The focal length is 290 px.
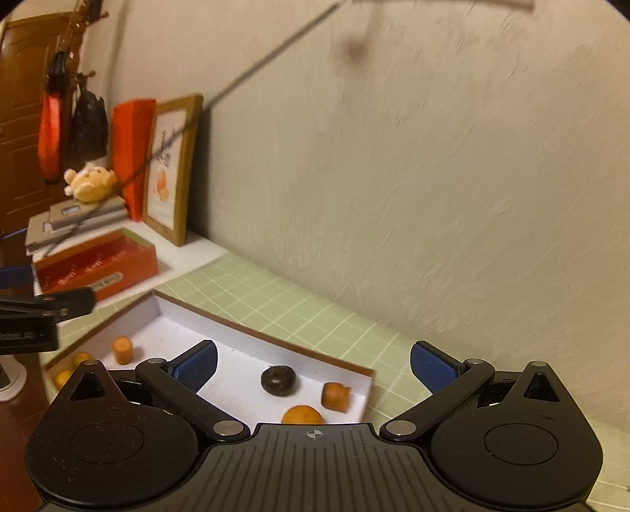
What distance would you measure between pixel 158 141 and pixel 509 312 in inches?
33.42

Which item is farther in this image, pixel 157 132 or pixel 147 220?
pixel 147 220

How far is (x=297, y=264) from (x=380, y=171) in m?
0.237

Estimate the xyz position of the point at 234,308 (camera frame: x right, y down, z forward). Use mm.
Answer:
(-125, 56, 444)

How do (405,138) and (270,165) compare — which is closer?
(405,138)

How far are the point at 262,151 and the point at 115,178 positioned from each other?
1.950ft

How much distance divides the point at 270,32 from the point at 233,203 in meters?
0.367

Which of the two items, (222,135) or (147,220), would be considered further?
(147,220)

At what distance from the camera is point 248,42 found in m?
0.434

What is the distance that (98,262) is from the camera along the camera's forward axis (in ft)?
1.752

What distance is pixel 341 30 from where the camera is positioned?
0.330m

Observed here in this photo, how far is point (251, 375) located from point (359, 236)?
256 mm

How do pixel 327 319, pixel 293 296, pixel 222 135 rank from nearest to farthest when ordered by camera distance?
pixel 327 319 → pixel 293 296 → pixel 222 135

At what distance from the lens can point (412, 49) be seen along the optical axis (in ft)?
0.950

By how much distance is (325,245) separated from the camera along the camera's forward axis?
1.614 ft

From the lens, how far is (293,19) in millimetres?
363

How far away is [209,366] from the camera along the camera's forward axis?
11.6 cm

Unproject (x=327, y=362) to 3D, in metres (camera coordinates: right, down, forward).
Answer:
(0.013, 0.100, 0.317)

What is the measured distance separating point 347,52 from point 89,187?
2.665 feet

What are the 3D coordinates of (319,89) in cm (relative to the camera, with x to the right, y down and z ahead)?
(0.6, -28.4, 39.5)

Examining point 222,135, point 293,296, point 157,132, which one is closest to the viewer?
point 293,296

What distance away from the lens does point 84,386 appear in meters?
0.063

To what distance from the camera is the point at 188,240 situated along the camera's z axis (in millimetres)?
673
